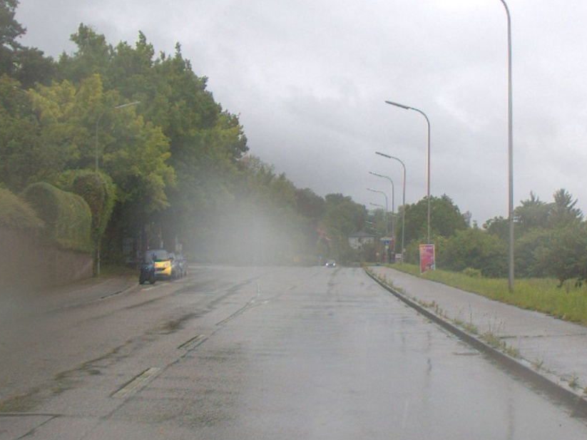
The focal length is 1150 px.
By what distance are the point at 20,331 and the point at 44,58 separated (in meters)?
52.3

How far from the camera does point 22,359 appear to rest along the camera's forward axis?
1580 cm

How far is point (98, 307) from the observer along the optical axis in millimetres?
29754

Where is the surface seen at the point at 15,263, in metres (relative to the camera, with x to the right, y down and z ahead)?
(-8.55, 1.29, 35.85)

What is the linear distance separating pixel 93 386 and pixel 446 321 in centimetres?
1278

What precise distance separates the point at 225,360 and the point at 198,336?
3911mm

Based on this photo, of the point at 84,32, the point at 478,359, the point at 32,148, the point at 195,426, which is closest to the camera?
the point at 195,426

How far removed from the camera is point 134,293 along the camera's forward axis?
1550 inches

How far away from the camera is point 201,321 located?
2431 cm

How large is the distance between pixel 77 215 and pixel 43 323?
83.3 feet

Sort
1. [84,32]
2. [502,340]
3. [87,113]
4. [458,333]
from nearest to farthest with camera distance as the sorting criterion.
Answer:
[502,340] → [458,333] → [87,113] → [84,32]

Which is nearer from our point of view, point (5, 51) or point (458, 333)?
point (458, 333)

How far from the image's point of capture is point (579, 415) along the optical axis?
10751 mm

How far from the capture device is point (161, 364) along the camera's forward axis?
15.3 meters

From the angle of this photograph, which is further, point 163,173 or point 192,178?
point 192,178

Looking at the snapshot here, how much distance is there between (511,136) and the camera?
106 ft

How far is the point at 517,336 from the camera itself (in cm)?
1889

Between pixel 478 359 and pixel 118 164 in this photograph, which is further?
pixel 118 164

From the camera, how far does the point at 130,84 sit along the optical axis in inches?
2916

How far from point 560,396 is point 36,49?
6236cm

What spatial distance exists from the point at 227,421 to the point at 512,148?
922 inches

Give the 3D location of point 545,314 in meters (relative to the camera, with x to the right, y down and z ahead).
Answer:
(5.28, 1.89, 23.88)

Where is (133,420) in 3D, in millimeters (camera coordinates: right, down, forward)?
(-1420, 1696, 10272)
